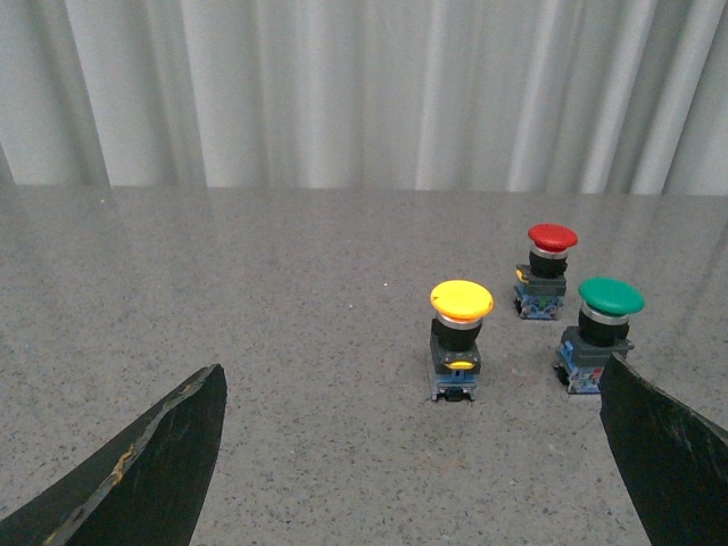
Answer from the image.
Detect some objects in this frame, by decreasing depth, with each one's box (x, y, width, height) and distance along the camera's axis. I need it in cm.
red push button: [528, 224, 50, 30], 35.6 cm
green push button: [579, 278, 65, 38], 28.1 cm
yellow push button: [430, 280, 64, 41], 27.8 cm

